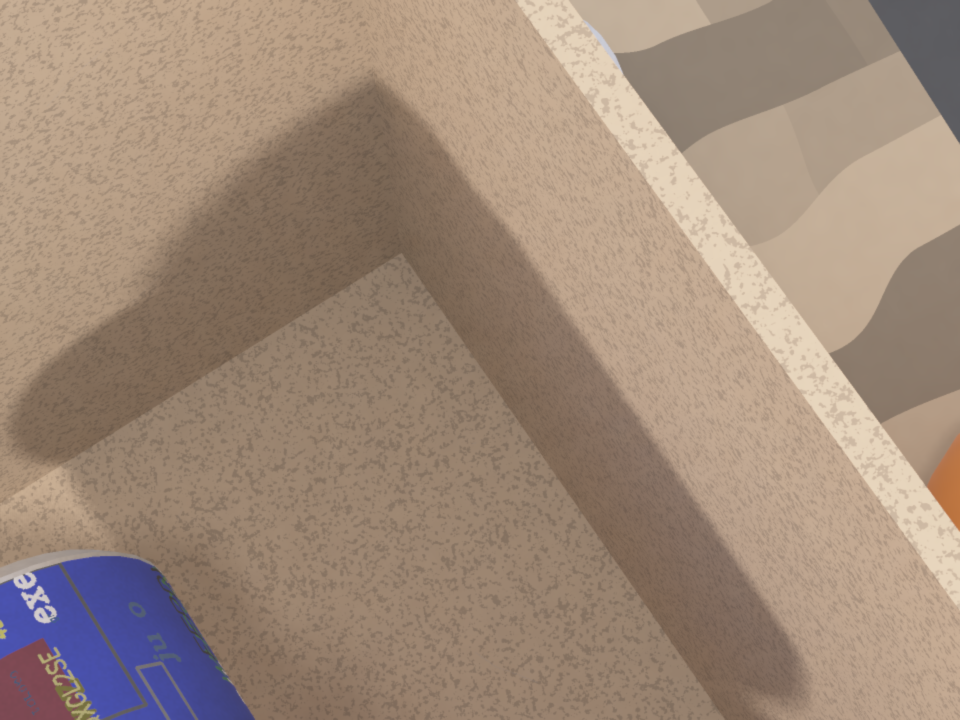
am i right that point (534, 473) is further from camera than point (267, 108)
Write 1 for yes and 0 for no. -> 1
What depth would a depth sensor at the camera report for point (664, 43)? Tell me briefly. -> In this image, the depth of point (664, 43) is roughly 632 millimeters.
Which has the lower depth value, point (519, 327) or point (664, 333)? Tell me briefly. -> For point (519, 327) versus point (664, 333), closer to the camera is point (664, 333).
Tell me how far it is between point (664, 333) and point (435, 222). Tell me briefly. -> The segment joining point (664, 333) and point (435, 222) has a length of 132 millimeters.
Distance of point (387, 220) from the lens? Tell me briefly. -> The distance between the lens and point (387, 220) is 594 millimeters.
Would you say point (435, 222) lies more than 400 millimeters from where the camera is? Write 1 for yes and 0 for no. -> 1
